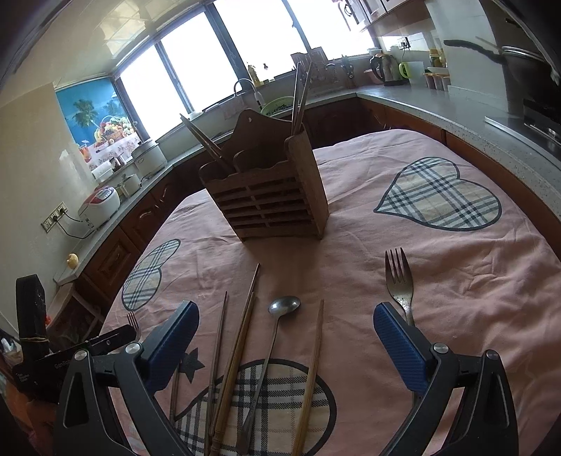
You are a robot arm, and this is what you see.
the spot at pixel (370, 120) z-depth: 103.5 cm.
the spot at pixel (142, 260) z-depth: 46.8 cm.
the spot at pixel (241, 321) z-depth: 22.9 cm.
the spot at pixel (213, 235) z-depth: 40.0 cm.
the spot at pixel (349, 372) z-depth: 15.0 cm.
